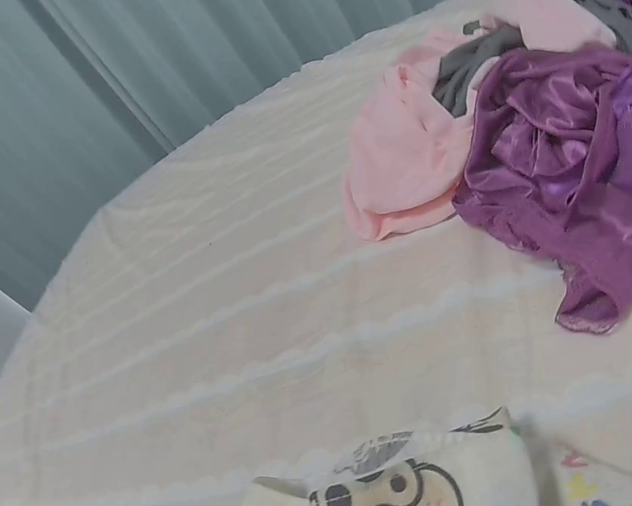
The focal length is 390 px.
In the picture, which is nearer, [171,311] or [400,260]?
[400,260]

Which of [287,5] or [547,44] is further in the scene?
[287,5]

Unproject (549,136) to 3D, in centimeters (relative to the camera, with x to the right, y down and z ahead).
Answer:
(12.6, -7.2, 19.9)

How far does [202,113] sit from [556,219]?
151.3cm

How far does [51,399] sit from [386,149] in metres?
0.549

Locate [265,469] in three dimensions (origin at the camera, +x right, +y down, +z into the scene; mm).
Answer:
(-32, 118, 198)

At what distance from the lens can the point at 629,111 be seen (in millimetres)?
172

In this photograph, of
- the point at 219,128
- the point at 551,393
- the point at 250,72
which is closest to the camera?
the point at 551,393

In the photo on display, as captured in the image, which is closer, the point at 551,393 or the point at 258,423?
the point at 551,393

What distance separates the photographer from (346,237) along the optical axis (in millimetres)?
320

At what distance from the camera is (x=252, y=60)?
1371 mm

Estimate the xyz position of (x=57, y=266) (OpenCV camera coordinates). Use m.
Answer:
(-1.376, 0.006, 1.967)

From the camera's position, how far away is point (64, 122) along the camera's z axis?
1.519 m

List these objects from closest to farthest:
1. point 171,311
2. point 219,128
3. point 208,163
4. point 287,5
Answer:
point 171,311
point 208,163
point 219,128
point 287,5

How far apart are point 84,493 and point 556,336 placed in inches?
15.48

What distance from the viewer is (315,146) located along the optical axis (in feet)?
1.713

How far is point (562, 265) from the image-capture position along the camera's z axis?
0.603 ft

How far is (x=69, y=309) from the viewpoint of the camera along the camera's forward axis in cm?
74.2

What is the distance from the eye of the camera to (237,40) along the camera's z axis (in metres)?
1.334

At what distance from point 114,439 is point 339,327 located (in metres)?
0.242

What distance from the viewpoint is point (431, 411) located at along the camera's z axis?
16.8 cm

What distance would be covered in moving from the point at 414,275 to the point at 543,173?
0.322ft

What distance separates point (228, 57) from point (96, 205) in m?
0.895
